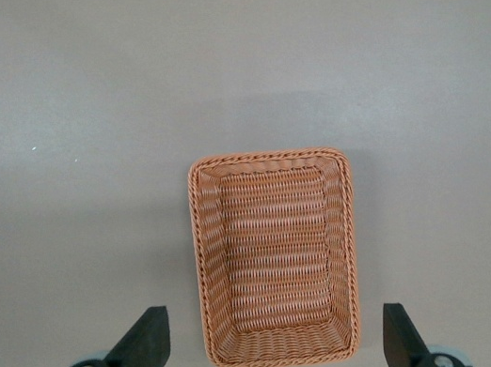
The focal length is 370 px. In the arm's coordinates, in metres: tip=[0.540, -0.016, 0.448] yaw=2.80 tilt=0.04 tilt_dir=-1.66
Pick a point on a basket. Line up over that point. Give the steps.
Basket: at (272, 212)
Spot straight below the gripper: (294, 194)
Gap right in the image ≈ -0.037 m
Gap up in the image ≈ -0.029 m
Image right, in the arm's axes = (cos(yaw), sin(yaw)) = (cos(2.80), sin(2.80)) = (-0.942, 0.335)
Image up, in the arm's axes = (-sin(yaw), cos(yaw)) = (-0.335, -0.942)
Move = gap right × image right + gap up × image up = -0.037 × (-0.942, 0.335) + (-0.029) × (-0.335, -0.942) = (0.045, 0.015) m
Target = tip + move = (0.540, -0.016) + (0.045, 0.015) = (0.585, -0.001) m
Distance to move = √(0.045² + 0.015²) = 0.047 m
Already lined up (within 0.02 m)? 0.047 ≥ 0.02, so no
